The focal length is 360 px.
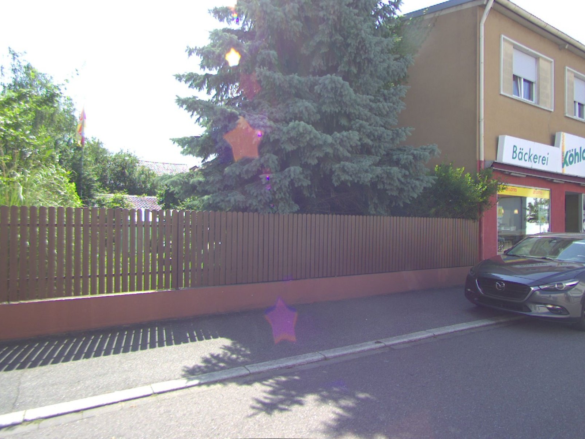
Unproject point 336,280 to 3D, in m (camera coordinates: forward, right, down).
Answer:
(7.36, 0.88, 1.19)

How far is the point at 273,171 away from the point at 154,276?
2.79 meters

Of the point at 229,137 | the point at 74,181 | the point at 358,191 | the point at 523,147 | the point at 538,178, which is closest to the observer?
the point at 229,137

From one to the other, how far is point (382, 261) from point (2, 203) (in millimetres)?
7158

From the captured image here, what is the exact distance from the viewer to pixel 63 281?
15.7ft

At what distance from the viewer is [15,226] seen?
14.9ft

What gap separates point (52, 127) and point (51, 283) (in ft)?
73.5

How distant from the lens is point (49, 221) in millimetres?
4731

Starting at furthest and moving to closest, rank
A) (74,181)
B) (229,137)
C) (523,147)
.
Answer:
(74,181) → (523,147) → (229,137)

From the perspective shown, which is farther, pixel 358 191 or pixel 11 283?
pixel 358 191

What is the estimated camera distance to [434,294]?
7.94 m

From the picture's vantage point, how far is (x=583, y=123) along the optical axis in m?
14.0

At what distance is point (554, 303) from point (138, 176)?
31.2 m

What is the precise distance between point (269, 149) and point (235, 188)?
0.92 meters

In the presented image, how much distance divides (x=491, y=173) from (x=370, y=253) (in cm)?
515

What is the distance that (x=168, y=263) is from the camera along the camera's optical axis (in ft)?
18.1

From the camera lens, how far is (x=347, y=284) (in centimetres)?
755

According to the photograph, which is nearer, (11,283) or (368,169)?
(11,283)

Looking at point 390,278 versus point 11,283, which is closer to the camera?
point 11,283

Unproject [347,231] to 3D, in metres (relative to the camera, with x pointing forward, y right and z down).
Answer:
(7.59, 1.14, 0.23)

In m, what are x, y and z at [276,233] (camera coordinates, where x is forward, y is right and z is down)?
(6.60, -0.30, 0.25)

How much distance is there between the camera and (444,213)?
9.41m

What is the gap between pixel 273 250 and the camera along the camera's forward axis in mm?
6589
